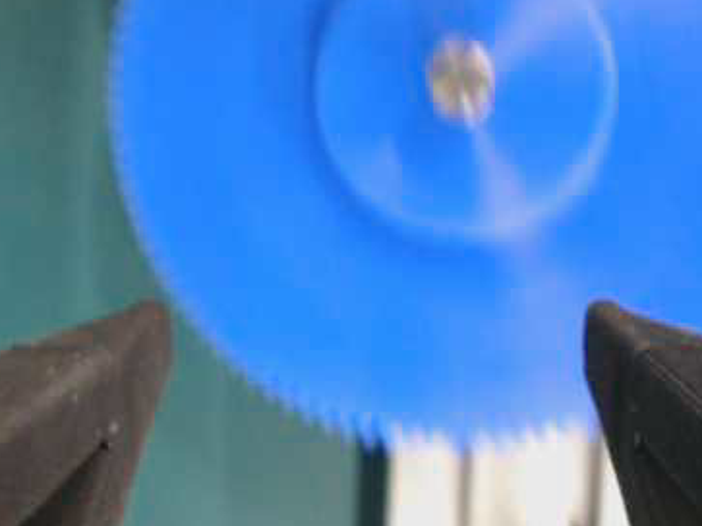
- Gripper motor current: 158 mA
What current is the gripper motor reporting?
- 158 mA
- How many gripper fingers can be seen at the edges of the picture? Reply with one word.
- Two
- Which has the larger distance to the camera, the surface at [163, 360] or the surface at [308, 347]?
- The surface at [308, 347] is deeper.
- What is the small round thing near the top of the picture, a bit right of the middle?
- It looks like a silvery metal screw or pin head.
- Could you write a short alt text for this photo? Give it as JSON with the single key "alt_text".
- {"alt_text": "Blurry close-up of a large blue toothed disc between two dark gripper fingers, with a green surface behind it"}
